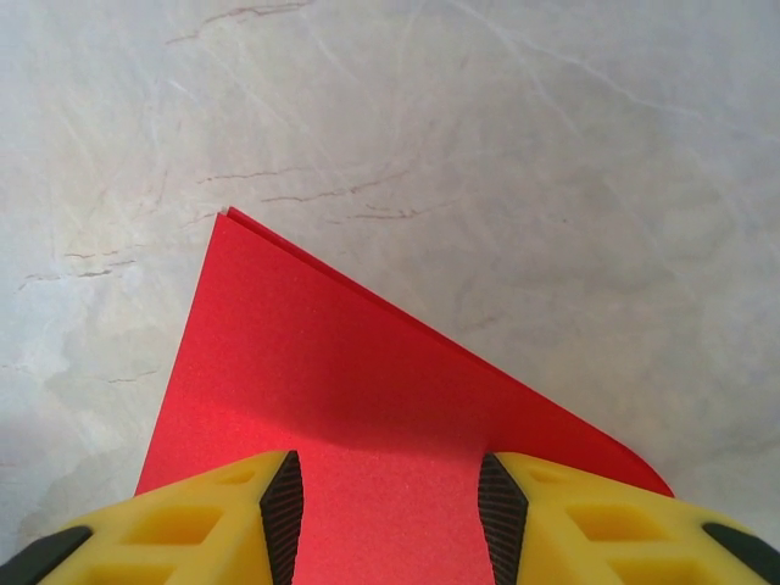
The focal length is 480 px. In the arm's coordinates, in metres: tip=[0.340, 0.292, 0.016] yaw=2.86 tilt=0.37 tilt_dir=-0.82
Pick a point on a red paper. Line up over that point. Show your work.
Red paper: at (296, 358)
Going straight down, the gripper lands at: (400, 458)
Offset right in the image ≈ -0.021 m
Offset up in the image ≈ 0.020 m
Image right, in the arm's axes = (cos(yaw), sin(yaw)) = (cos(2.86), sin(2.86)) = (-0.961, 0.278)
Image up, in the arm's axes = (-sin(yaw), cos(yaw)) = (-0.278, -0.961)
Move = offset right × image right + offset up × image up = -0.021 × (-0.961, 0.278) + 0.020 × (-0.278, -0.961) = (0.015, -0.025) m
Target = tip + move = (0.340, 0.292) + (0.015, -0.025) = (0.355, 0.267) m
Length of the move = √(0.015² + (-0.025)²) = 0.029 m
Lined up already (within 0.02 m)? 0.029 ≥ 0.02, so no
